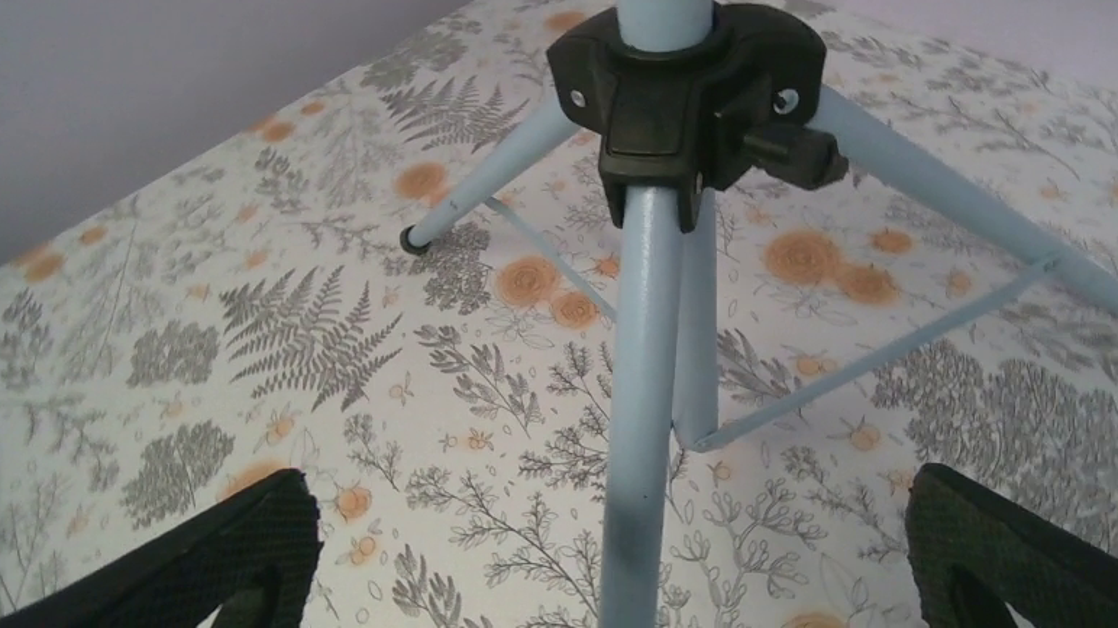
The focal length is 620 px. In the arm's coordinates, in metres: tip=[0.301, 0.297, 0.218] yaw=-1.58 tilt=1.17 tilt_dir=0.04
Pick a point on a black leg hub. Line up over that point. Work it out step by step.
Black leg hub: pixel (701, 110)
Where the gripper would land: (643, 594)
Error right in the image ≈ 0.020 m
Error up in the image ≈ 0.074 m
Image right, in the arm's axes = (cos(yaw), sin(yaw)) = (cos(-1.58), sin(-1.58)) = (-0.009, -1.000)
Image up, in the arm's axes = (-sin(yaw), cos(yaw)) = (1.000, -0.009)
Move = error right * image right + error up * image up = 0.020 * (-0.009, -1.000) + 0.074 * (1.000, -0.009) = (0.074, -0.021) m
Target = tip + move = (0.301, 0.297) + (0.074, -0.021) = (0.375, 0.276) m
Distance to move = sqrt(0.074^2 + (-0.021)^2) = 0.077 m
Lined up already (within 0.02 m)? 0.077 >= 0.02, so no
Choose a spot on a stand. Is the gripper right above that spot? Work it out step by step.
Stand: pixel (688, 74)
Where the gripper would land: (643, 594)
Error right in the image ≈ 0.018 m
Error up in the image ≈ 0.083 m
Image right, in the arm's axes = (cos(yaw), sin(yaw)) = (cos(-1.58), sin(-1.58)) = (-0.009, -1.000)
Image up, in the arm's axes = (-sin(yaw), cos(yaw)) = (1.000, -0.009)
Move = error right * image right + error up * image up = 0.018 * (-0.009, -1.000) + 0.083 * (1.000, -0.009) = (0.083, -0.019) m
Target = tip + move = (0.301, 0.297) + (0.083, -0.019) = (0.384, 0.278) m
Distance to move = sqrt(0.083^2 + (-0.019)^2) = 0.085 m
Lined up (within 0.02 m)? 0.085 >= 0.02, so no
